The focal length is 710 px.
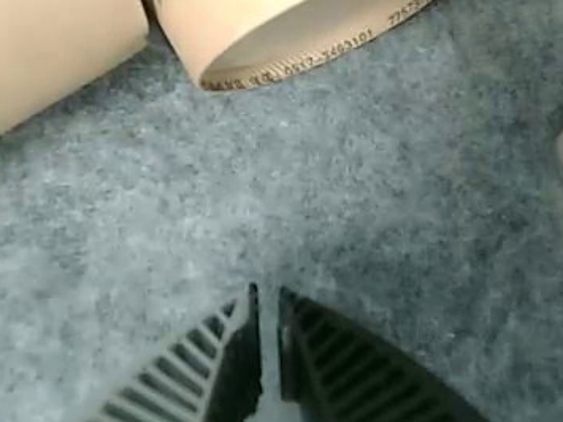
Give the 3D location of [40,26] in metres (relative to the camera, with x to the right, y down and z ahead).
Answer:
(-0.045, -0.035, 0.137)

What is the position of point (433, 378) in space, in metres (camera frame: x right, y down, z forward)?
(0.022, 0.024, 0.103)

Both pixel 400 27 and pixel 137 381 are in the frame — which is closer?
pixel 137 381

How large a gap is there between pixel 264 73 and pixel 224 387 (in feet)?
0.28

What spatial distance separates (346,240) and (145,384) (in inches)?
2.90

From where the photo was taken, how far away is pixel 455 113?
0.567 feet

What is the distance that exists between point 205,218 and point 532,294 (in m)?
0.08

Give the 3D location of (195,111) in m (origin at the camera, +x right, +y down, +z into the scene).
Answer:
(-0.021, -0.024, 0.174)

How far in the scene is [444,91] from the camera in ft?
0.57

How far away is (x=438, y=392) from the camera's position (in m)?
0.10

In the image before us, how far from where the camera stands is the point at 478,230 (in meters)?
0.17

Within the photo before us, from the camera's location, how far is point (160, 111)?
0.17 metres

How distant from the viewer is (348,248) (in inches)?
6.66

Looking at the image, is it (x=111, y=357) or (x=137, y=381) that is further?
(x=111, y=357)

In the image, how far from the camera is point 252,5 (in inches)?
5.26

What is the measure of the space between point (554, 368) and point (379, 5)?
0.09 metres

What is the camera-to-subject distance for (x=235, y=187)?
6.73 inches

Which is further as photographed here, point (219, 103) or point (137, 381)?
point (219, 103)

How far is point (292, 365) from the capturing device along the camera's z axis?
123 mm

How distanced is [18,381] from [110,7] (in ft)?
0.28
